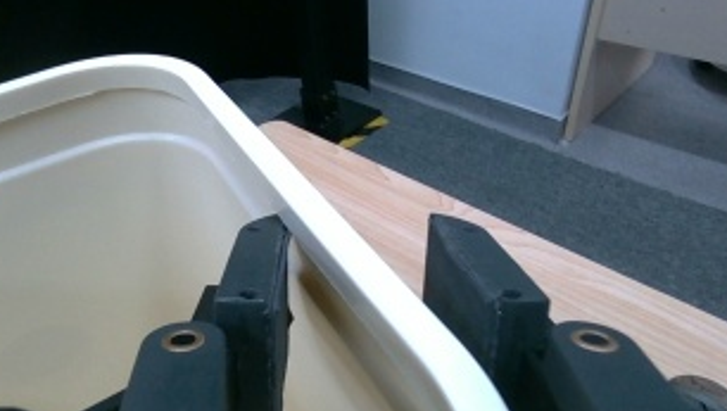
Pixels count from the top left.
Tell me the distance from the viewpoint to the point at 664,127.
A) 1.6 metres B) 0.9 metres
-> A) 1.6 metres
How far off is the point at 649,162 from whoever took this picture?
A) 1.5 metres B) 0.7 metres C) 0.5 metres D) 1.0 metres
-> A) 1.5 metres
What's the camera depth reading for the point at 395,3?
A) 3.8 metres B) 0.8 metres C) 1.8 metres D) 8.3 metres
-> C) 1.8 metres
